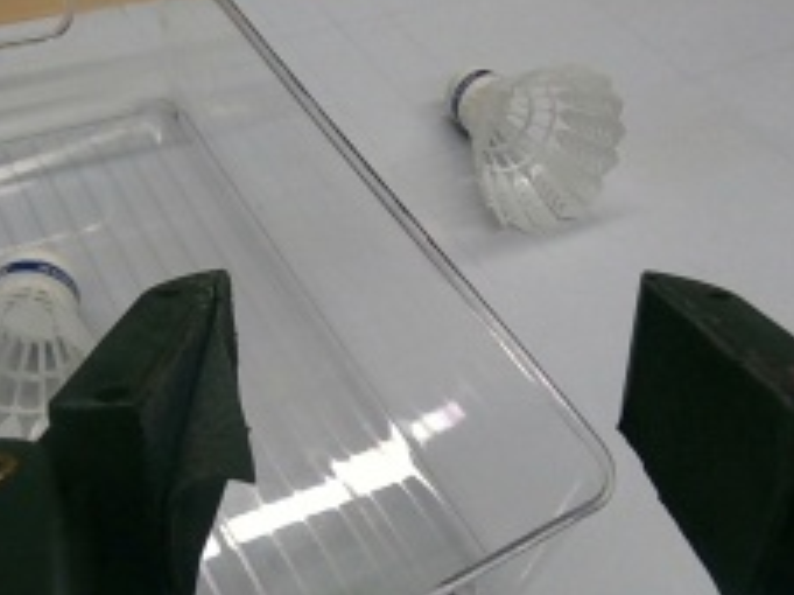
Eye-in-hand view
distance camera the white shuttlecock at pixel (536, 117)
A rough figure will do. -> 29 centimetres or so.
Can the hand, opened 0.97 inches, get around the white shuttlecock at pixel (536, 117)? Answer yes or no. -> No.
